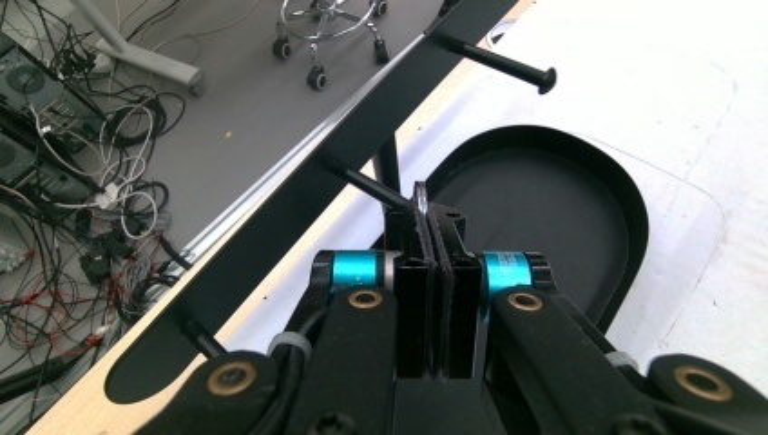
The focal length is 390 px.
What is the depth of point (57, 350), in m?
1.02
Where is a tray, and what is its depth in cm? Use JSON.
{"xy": [634, 209], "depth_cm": 28.0}
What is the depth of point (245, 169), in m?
1.19
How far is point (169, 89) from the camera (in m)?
1.38
